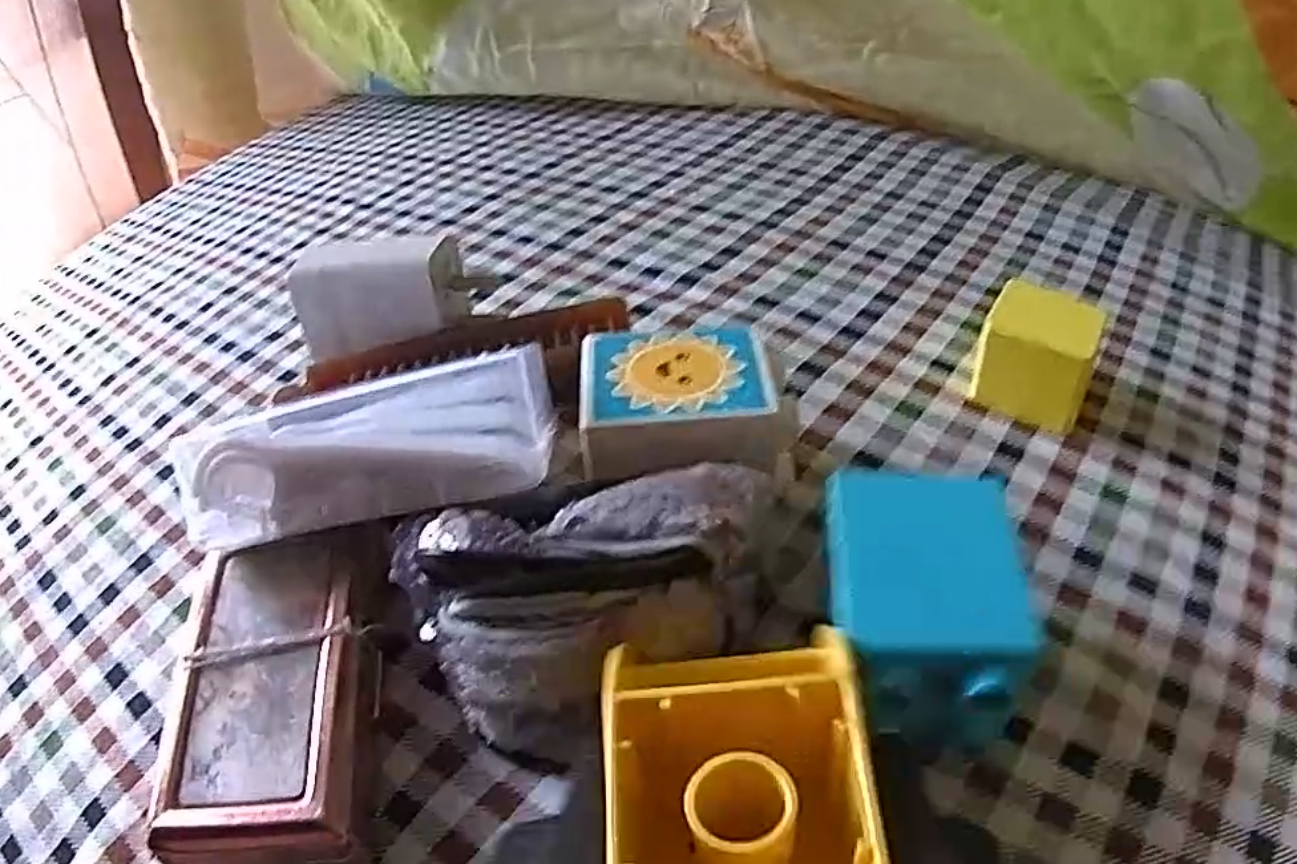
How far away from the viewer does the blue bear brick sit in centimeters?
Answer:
approx. 12.3 cm
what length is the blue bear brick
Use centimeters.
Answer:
approx. 4.6 cm
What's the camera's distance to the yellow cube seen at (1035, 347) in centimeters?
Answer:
approx. 18.4 cm
